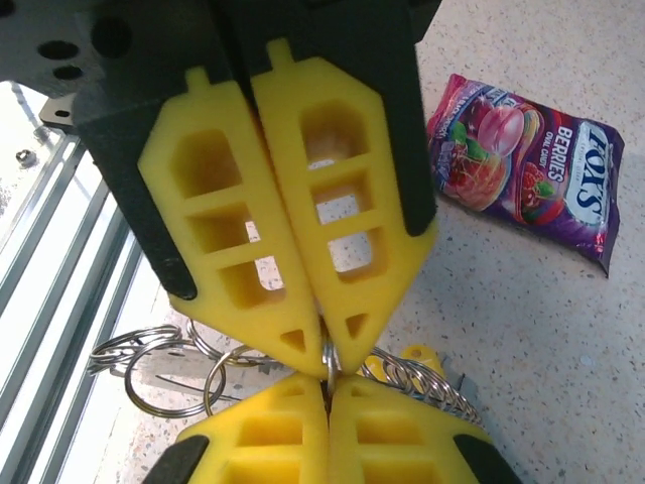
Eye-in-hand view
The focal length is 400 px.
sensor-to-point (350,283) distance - 0.077 meters
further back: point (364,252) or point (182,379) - point (364,252)
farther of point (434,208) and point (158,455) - point (158,455)
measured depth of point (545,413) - 0.237 meters
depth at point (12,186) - 0.271 meters
